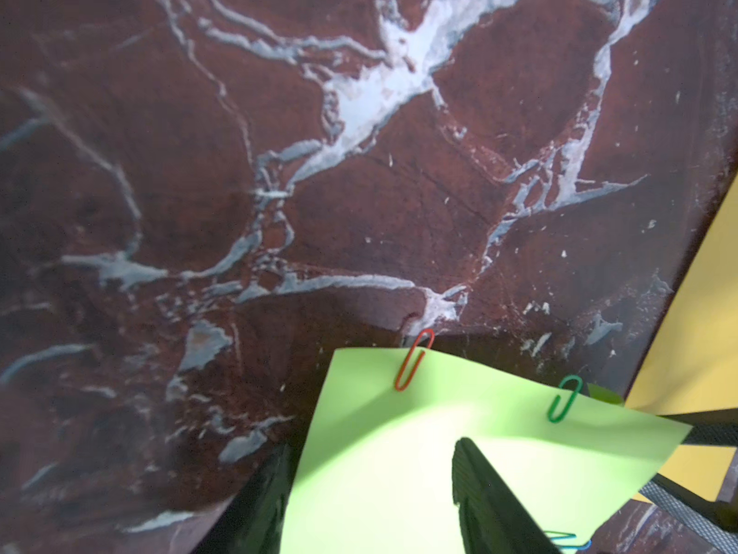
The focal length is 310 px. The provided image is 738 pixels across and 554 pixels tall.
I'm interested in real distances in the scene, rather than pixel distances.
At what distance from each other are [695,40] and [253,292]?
0.666 ft

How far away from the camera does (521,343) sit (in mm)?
127

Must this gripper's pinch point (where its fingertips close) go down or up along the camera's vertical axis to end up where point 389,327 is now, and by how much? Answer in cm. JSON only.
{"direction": "up", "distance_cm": 3.4}

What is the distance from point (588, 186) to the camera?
12.4 cm

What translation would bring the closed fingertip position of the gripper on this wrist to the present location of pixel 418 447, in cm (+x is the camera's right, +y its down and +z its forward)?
(1.6, 0.7, 1.5)

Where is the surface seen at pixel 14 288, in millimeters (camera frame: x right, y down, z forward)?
(-77, 2, 68)

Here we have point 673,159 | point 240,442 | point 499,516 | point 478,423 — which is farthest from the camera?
point 673,159

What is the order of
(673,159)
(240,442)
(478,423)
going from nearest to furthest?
(240,442) < (478,423) < (673,159)

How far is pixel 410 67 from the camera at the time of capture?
8.9cm

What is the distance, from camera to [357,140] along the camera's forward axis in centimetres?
8.8

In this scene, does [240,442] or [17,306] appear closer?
[17,306]

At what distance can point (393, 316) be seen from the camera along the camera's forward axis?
0.103 metres

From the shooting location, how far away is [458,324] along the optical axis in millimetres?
113

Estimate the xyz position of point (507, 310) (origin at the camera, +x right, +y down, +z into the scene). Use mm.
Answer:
(54, 12, 121)

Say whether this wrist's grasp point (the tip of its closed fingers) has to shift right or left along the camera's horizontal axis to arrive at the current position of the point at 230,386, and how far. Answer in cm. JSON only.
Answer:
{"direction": "left", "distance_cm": 4.1}

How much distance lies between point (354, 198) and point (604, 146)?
0.108m

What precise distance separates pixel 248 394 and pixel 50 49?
0.278 feet

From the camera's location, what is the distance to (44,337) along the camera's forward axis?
71mm

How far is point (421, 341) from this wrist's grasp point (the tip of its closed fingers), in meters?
0.036

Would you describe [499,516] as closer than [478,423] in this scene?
Yes

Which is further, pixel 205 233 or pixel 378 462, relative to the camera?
pixel 378 462

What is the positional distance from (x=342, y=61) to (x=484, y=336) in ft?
0.322

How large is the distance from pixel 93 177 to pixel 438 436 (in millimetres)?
121

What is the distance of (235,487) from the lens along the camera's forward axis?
94 mm

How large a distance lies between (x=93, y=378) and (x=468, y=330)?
11.1cm

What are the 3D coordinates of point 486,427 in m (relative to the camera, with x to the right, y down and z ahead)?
(0.045, 0.053, 0.117)

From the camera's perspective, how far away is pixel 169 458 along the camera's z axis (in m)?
0.086
